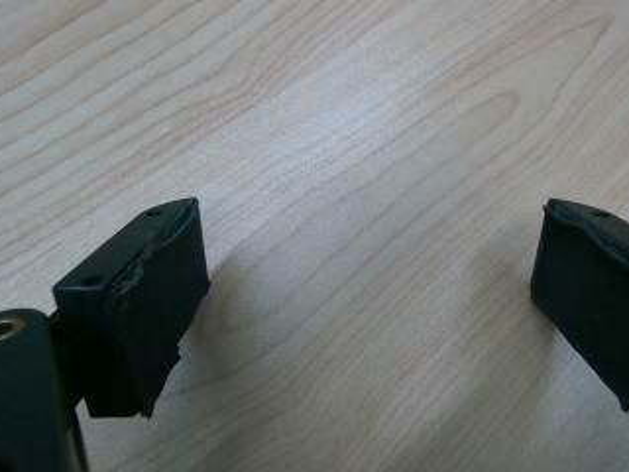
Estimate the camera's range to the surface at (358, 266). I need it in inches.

4.1 inches

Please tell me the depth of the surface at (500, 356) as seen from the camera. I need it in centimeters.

9.3 centimeters

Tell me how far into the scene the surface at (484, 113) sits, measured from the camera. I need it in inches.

4.7 inches

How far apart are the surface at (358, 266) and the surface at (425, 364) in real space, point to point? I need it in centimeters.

2.7 centimeters

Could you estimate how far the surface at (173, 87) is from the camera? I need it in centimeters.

12.9 centimeters

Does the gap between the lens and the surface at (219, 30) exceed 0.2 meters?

Nope

